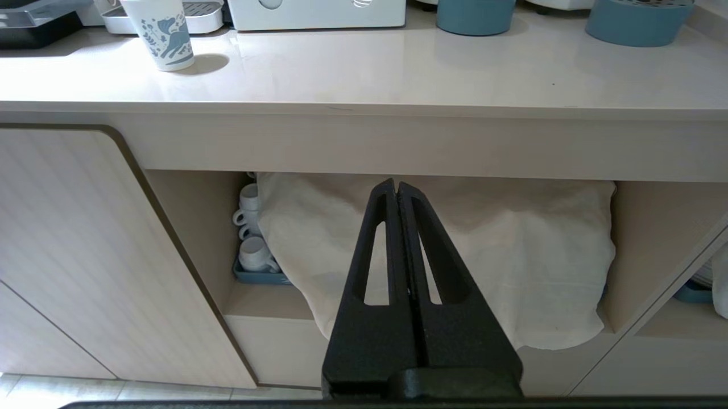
how far the white cloth at column 516, row 261 from pixel column 695, row 113
A rough figure will do. 377mm
Which one is less deep in the scene, pixel column 618, row 358 or pixel column 565, row 163? pixel column 565, row 163
What's the range from the camera to the white cloth at column 516, row 261? A rough figure will do. 712mm
What's farther from the viewpoint: pixel column 695, row 113 or pixel column 205, row 249? pixel column 205, row 249
Can you estimate how far pixel column 289, row 221 is from pixel column 205, row 249? A rough figure will do. 171mm
What is the distance between pixel column 565, row 163 and pixel column 648, row 110, measured point to point? A rough figure will do. 101mm
